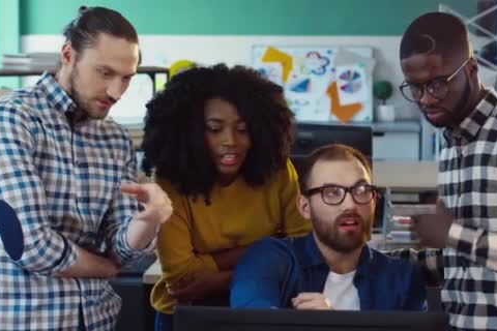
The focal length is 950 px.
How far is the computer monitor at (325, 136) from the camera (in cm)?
418.8
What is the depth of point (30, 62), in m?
5.06
